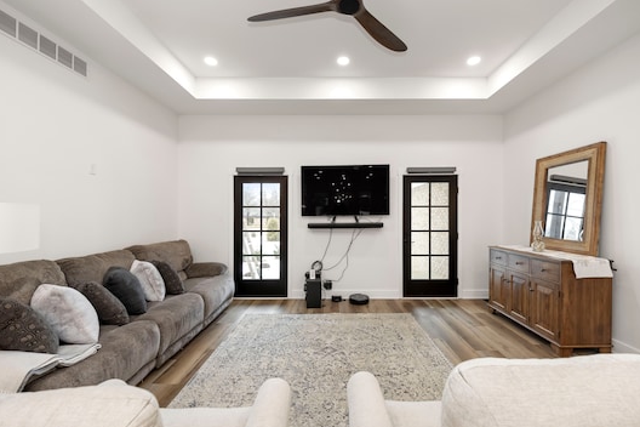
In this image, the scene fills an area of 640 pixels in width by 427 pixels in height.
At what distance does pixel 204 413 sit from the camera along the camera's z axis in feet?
3.98

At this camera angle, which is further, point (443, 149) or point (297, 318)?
point (443, 149)

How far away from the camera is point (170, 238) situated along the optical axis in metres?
4.77

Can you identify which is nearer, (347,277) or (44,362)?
(44,362)

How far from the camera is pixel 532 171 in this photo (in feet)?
14.0

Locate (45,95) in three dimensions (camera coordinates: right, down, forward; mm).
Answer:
(-2368, -1017, 2695)

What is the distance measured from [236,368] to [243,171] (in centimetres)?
305

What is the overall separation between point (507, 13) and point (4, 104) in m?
4.37

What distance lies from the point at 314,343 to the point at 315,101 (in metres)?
3.14

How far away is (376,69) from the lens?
13.5 ft

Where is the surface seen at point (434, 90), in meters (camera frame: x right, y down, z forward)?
(1.57, -1.69, 4.37)

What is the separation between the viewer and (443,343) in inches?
126

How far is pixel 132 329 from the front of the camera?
231cm

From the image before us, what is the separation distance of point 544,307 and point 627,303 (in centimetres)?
64

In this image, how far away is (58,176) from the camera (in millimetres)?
2828

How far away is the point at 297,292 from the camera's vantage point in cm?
495

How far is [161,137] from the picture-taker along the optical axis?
179 inches

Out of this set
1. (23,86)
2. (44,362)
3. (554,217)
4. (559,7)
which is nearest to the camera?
(44,362)

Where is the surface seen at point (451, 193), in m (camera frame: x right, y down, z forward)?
(2.07, -0.31, 4.97)

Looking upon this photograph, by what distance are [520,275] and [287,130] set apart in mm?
3716

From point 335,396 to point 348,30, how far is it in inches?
133

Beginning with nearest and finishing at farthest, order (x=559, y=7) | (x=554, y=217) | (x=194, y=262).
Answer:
(x=559, y=7), (x=554, y=217), (x=194, y=262)

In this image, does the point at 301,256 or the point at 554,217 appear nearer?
the point at 554,217
